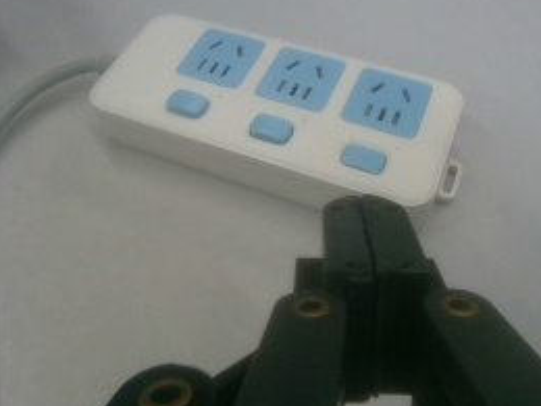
Prompt: How far does the camera sit from the point at <423, 323>?
Response: 7.1 centimeters

Prompt: Can you tell how far the point at <338, 9> is from the camera?
Response: 27.7 centimeters

Prompt: What depth would a depth sensor at the camera report for the point at <200, 71>?
Response: 22.1 centimeters

